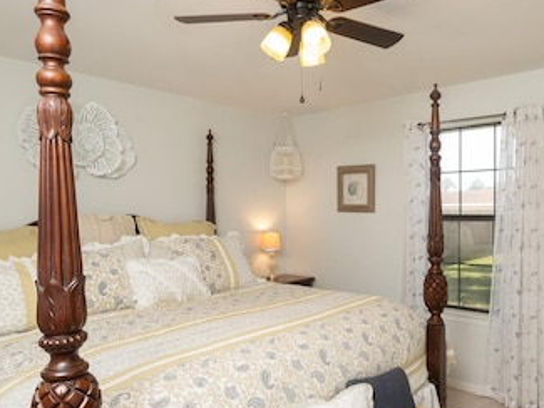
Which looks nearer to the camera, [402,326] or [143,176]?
[402,326]

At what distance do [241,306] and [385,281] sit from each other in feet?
5.76

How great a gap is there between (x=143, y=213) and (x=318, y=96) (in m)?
1.73

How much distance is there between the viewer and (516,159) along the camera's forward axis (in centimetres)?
293

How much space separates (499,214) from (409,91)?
4.12ft

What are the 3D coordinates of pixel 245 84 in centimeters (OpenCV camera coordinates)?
(-18, -92, 347)

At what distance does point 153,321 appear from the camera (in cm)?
228

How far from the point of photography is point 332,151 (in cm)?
425

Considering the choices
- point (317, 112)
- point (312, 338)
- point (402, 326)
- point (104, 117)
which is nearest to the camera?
point (312, 338)

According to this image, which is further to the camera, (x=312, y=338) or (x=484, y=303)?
(x=484, y=303)

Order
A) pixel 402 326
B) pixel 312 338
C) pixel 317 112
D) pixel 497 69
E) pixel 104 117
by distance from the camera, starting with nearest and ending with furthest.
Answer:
pixel 312 338 → pixel 402 326 → pixel 497 69 → pixel 104 117 → pixel 317 112

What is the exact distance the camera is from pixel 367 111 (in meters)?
3.95

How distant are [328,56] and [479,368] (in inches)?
102

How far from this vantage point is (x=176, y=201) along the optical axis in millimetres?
3854

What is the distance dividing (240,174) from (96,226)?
1508 millimetres

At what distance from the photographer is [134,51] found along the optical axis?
284 cm

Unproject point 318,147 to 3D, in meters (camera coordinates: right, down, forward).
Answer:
(0.50, -0.56, 4.38)

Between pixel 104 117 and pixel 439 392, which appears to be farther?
pixel 104 117

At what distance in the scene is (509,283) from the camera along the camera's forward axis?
296 centimetres

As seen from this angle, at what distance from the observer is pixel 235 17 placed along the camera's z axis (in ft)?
5.69

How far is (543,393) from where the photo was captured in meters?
2.77

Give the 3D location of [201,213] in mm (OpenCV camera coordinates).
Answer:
(-582, 83, 4023)

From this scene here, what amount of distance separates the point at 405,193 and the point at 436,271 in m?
1.34
